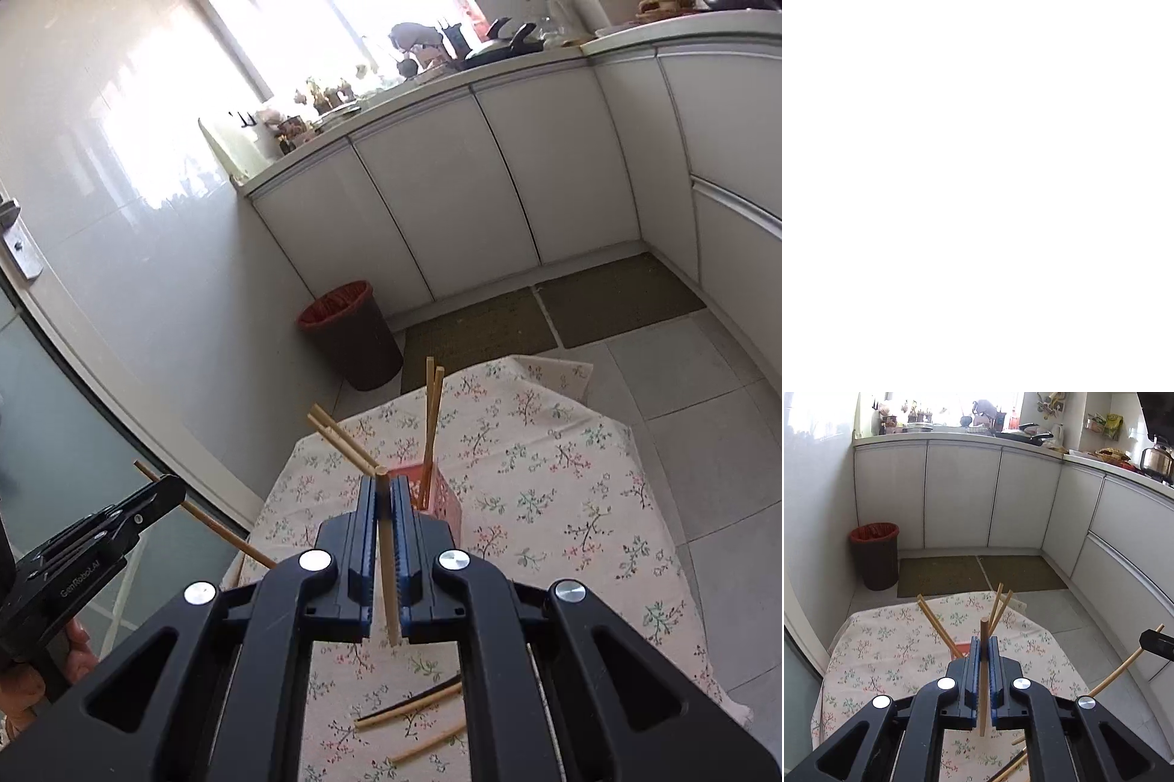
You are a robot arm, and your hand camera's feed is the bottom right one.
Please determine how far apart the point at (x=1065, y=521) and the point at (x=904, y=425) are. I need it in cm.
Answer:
As the crow flies, the point at (x=1065, y=521) to the point at (x=904, y=425) is 131.0 cm.
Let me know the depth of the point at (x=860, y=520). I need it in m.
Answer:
In this image, the depth of the point at (x=860, y=520) is roughly 1.018 m.
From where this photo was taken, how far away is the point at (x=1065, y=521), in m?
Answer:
The camera is separated from the point at (x=1065, y=521) by 1.131 m.
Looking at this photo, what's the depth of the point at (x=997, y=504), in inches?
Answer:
The distance between the lens and the point at (x=997, y=504) is 46.0 in.
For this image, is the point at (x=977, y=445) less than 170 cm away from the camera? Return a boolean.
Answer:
true
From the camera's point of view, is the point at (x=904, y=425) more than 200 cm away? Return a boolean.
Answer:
false
